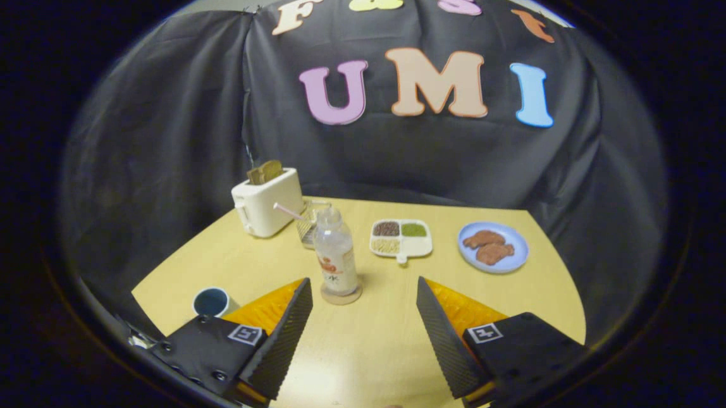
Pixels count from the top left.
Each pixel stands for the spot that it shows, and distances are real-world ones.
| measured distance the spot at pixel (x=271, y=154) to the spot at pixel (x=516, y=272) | 1.143 metres. |
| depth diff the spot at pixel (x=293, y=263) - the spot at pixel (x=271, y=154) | -0.530 metres. |
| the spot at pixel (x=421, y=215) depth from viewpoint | 0.603 metres. |
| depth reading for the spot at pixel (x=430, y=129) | 0.657 metres. |
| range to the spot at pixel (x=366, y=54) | 0.583 metres. |
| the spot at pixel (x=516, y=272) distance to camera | 0.345 metres. |
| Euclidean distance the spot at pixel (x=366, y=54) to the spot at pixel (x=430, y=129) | 0.418 metres. |
